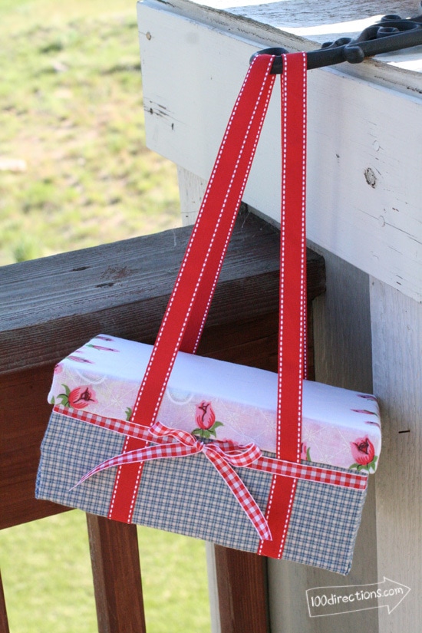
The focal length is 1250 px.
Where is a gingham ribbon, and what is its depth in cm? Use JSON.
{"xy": [229, 446], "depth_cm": 116.5}
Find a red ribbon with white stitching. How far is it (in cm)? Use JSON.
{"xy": [208, 271], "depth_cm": 122.5}
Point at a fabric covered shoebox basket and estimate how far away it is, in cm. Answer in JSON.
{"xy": [212, 407], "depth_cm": 115.6}
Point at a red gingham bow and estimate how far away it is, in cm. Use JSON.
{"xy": [211, 452], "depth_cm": 116.2}
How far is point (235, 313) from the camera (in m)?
1.29
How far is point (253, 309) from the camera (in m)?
1.29
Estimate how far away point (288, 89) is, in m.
1.14
